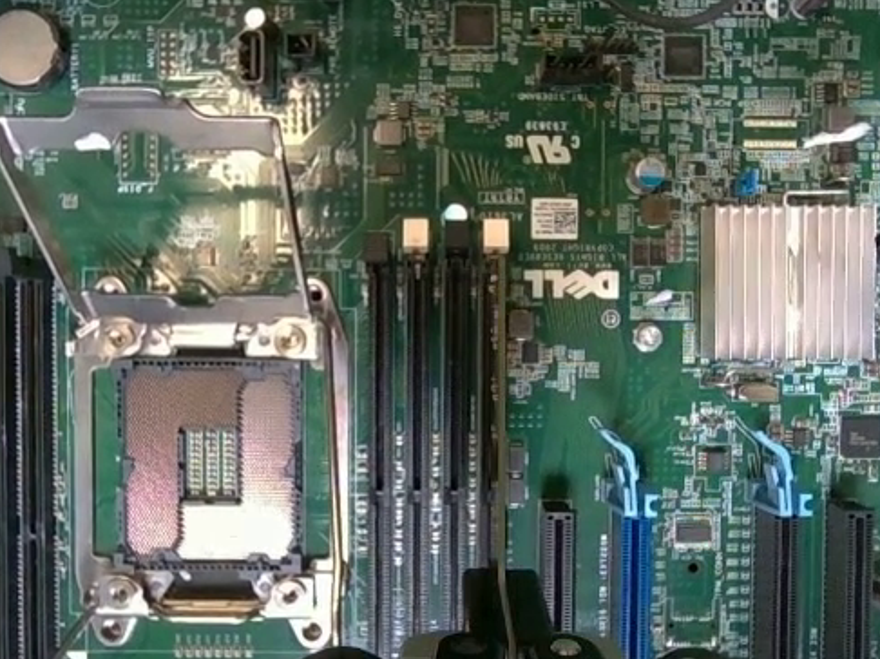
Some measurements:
The estimated width of the small silver finned heatsink is 0.045 m.
The distance between the lens and the green motherboard is 0.194 m.
